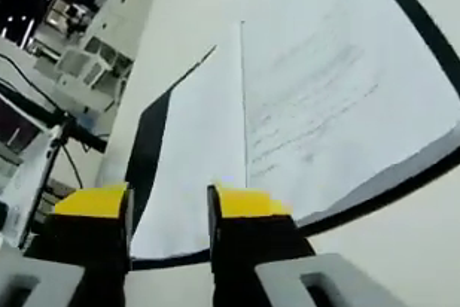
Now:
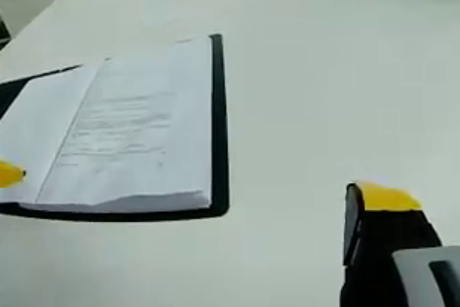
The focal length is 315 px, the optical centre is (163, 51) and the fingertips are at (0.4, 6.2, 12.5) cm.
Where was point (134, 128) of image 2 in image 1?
[324, 82]
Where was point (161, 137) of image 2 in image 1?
[365, 74]
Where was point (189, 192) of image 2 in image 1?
[449, 131]
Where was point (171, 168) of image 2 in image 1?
[403, 108]
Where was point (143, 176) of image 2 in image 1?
[373, 137]
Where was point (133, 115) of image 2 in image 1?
[311, 66]
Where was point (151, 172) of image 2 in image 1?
[380, 126]
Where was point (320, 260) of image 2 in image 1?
out of view
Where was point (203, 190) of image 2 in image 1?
out of view
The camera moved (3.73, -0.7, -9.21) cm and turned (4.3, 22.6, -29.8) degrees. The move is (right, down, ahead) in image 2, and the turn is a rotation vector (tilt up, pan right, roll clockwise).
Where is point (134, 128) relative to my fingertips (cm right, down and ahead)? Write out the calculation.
Same point in image 1: (324, 82)
Lens distortion: too large to triangulate
Estimated depth ≈ 35.3 cm
Right of the camera ≈ -3.3 cm
Down from the camera ≈ 8.9 cm
Offset = (right, down, depth) - fingertips = (-3.3, 8.9, 35.3) - (0.4, 6.2, 12.5) = (-3.7, 2.7, 22.8) cm
Between the fingers? no
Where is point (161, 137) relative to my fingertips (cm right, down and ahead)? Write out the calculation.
Same point in image 1: (365, 74)
Lens distortion: too large to triangulate
Estimated depth ≈ 32.6 cm
Right of the camera ≈ -0.2 cm
Down from the camera ≈ 9.2 cm
Offset = (right, down, depth) - fingertips = (-0.2, 9.2, 32.6) - (0.4, 6.2, 12.5) = (-0.6, 3.0, 20.1) cm
Between the fingers? no
